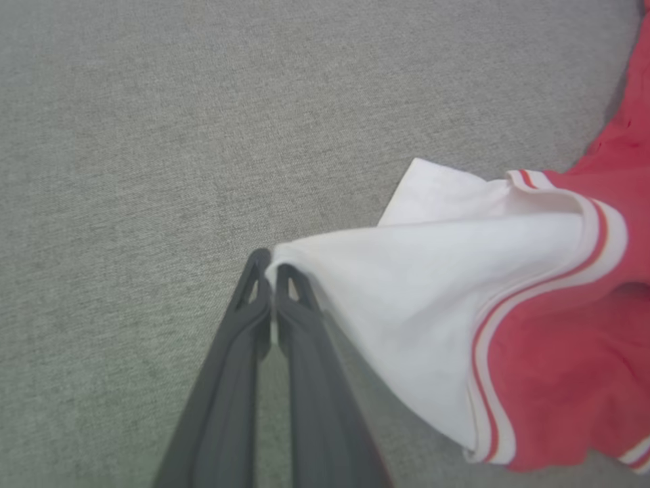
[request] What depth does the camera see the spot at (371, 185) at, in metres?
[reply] 0.17 m
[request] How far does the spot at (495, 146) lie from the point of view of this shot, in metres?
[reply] 0.18 m
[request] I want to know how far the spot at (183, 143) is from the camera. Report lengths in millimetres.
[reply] 168 mm
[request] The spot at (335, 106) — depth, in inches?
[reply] 7 in
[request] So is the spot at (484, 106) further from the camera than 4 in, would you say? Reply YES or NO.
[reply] YES
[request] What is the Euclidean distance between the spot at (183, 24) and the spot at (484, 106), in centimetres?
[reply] 20 cm
